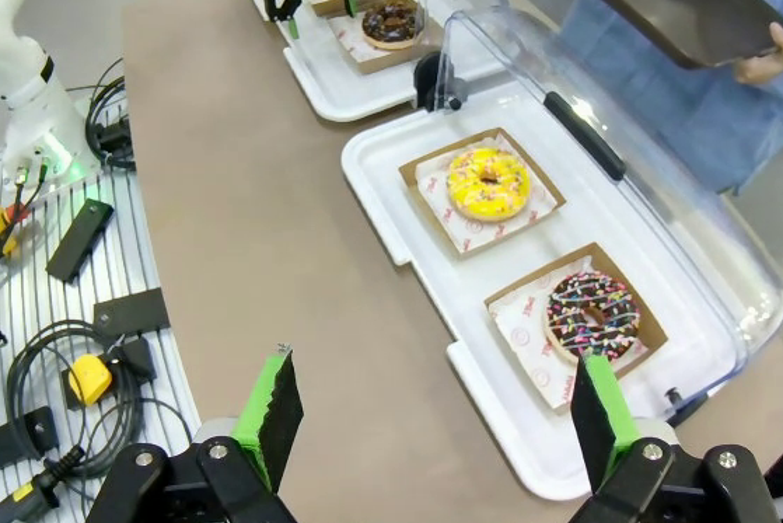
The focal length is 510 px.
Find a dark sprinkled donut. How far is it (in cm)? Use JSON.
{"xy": [388, 24], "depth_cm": 71.6}
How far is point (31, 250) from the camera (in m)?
0.701
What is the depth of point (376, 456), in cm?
42.3
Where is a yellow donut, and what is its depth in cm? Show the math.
Position in the image: (488, 182)
Edges: (448, 184), (530, 184)
Size in pixels = 530 - 448 = 82 px
Actual size ≈ 9.0 cm
Depth = focal length * actual size / size in pixels = 510 * 9.0 / 82 = 56.0 cm
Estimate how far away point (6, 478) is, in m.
0.486
